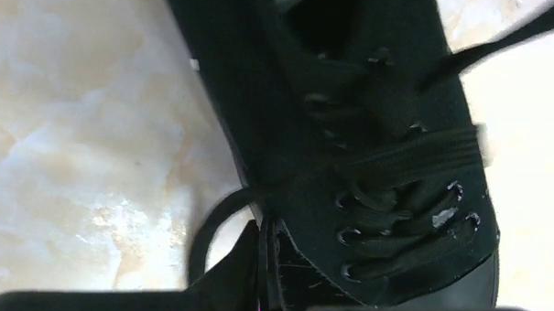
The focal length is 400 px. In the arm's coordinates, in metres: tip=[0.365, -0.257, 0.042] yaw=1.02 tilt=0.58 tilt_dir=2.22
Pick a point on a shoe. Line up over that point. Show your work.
Shoe: at (343, 112)
Spot straight below the gripper: (256, 210)
Error right in the image ≈ 0.023 m
Error up in the image ≈ 0.046 m
Image right, in the arm's axes = (cos(yaw), sin(yaw)) = (cos(1.02), sin(1.02)) = (0.523, 0.852)
Image up, in the arm's axes = (-sin(yaw), cos(yaw)) = (-0.852, 0.523)
Move = error right × image right + error up × image up = 0.023 × (0.523, 0.852) + 0.046 × (-0.852, 0.523) = (-0.027, 0.044) m
Goal = tip + move = (0.365, -0.257) + (-0.027, 0.044) = (0.338, -0.213) m
Length of the move = √((-0.027)² + 0.044²) = 0.052 m
Lined up before the move (within 0.02 m)? 0.052 ≥ 0.02, so no
